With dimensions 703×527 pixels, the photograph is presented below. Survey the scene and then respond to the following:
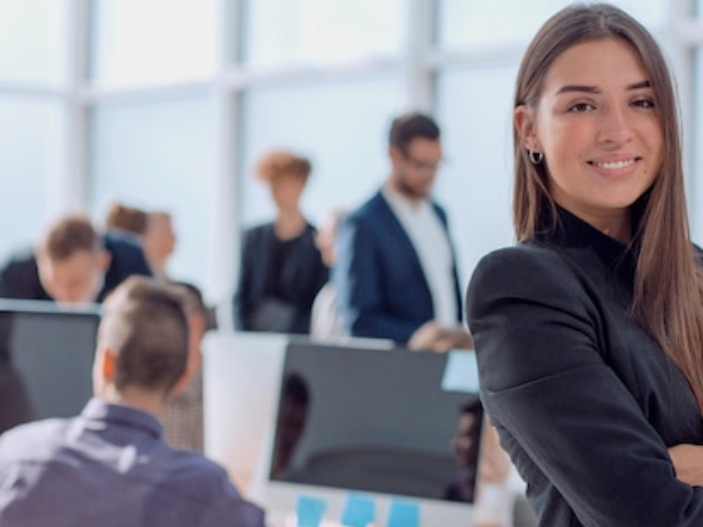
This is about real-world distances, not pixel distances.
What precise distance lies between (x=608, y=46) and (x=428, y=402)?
1495 millimetres

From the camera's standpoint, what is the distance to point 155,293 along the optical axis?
2538mm

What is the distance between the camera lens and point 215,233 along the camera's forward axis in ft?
23.8

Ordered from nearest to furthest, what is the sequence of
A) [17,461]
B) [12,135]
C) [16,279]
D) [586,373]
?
[586,373]
[17,461]
[16,279]
[12,135]

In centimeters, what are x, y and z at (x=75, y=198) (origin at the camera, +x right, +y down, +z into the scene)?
(-158, -38, 812)

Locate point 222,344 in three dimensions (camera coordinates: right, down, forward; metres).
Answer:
(-0.31, 0.19, 3.32)

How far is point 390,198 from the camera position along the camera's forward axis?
162 inches

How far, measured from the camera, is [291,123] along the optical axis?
22.5ft

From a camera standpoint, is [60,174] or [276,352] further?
[60,174]

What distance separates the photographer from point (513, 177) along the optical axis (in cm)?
148

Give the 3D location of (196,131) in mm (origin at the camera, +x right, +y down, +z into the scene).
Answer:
(-814, -694, 7412)

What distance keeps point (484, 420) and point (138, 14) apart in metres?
5.43

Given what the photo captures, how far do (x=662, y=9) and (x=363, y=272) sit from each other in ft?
6.16

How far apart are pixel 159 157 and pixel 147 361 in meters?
5.31

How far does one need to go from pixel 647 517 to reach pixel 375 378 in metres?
1.64

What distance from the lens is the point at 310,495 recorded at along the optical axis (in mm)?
2926

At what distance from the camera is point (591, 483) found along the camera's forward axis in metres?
1.27

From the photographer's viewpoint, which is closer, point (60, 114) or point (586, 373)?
point (586, 373)

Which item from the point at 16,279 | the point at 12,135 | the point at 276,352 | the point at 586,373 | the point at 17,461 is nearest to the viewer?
the point at 586,373

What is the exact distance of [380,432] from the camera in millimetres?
2848

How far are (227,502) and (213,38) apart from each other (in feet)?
17.0

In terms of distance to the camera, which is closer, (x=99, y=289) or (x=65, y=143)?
(x=99, y=289)

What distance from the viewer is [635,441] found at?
127 cm
